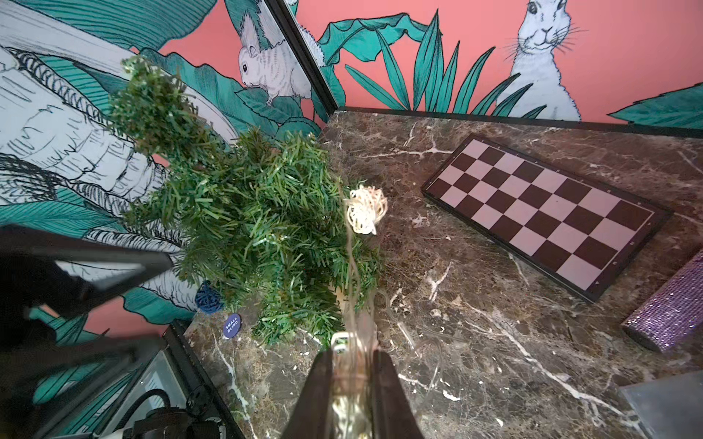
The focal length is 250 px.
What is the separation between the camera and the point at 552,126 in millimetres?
452

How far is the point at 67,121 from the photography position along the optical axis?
399 millimetres

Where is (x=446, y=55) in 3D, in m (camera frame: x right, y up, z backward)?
(0.188, 0.303, -0.498)

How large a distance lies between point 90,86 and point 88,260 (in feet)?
1.469

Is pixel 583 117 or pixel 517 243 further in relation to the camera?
pixel 583 117

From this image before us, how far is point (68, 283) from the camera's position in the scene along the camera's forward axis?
5.94 inches

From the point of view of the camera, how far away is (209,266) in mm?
212

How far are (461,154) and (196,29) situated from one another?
1.886ft

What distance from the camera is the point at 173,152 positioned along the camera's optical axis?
181 millimetres

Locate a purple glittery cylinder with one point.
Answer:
[671, 311]

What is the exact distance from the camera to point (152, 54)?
0.458 m

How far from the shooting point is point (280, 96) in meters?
0.683

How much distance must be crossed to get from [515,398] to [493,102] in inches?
19.46

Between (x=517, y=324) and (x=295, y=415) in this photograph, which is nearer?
(x=295, y=415)

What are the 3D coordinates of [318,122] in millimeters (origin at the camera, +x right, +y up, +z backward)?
(-109, 295, -811)

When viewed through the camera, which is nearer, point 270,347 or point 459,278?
point 459,278

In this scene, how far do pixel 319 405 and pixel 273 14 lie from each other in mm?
768

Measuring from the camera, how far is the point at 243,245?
0.216m

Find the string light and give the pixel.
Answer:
(366,209)
